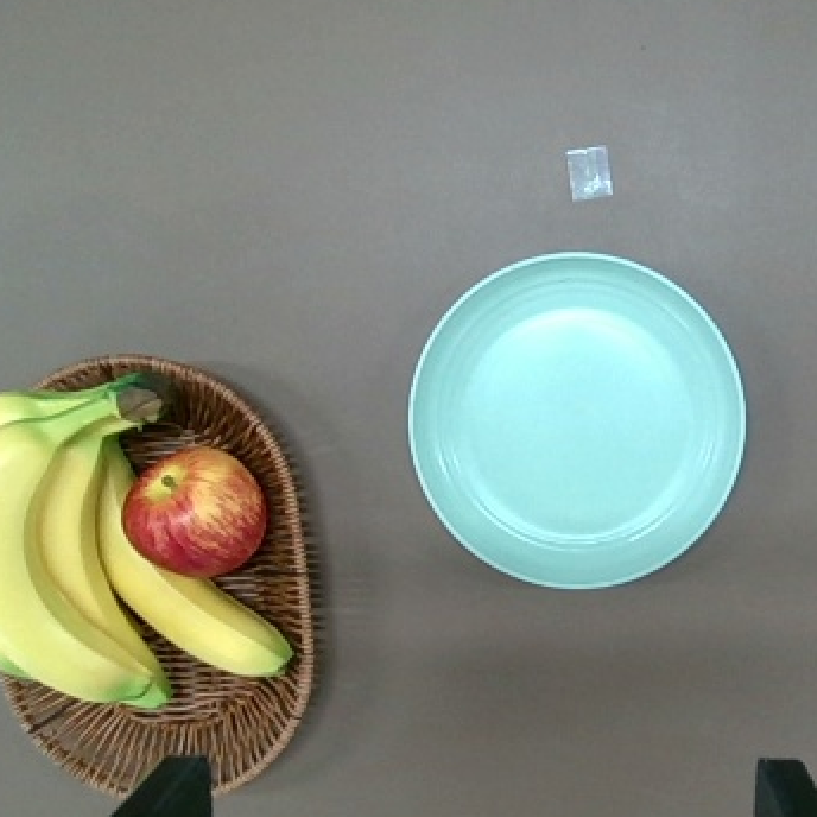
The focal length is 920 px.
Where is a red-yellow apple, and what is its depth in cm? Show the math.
Pixel: (195, 509)
Edge pixels: (150, 467), (244, 561)
Apparent size = sqrt((244 - 150)^2 + (561 - 467)^2) = 133 px
Physical size: about 7.6 cm
Depth = focal length * physical size / apparent size = 920 * 7.6 / 133 = 52.6 cm
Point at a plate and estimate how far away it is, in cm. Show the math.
Pixel: (575, 390)
Edge pixels: (409, 420), (744, 420)
Apparent size = 744 - 409 = 335 px
Physical size: about 19.6 cm
Depth = focal length * physical size / apparent size = 920 * 19.6 / 335 = 53.8 cm
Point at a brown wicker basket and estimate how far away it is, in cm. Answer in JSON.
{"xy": [233, 718], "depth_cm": 58.6}
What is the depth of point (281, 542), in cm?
55.7
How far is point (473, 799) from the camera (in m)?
0.590
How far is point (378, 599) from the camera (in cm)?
58.1
